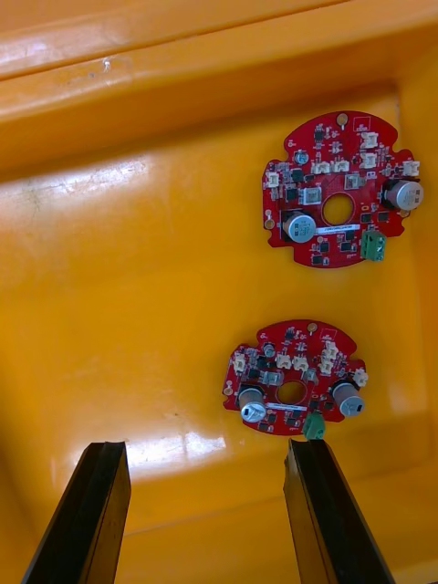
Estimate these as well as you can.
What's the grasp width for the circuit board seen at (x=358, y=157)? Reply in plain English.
I'd estimate 8.5 cm.

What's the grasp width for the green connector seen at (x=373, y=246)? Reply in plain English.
I'd estimate 1.3 cm.

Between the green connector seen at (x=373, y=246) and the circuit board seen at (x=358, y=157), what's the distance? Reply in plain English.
Best guess: 5.2 cm.

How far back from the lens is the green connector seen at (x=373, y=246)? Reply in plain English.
Looks like 21.1 cm.

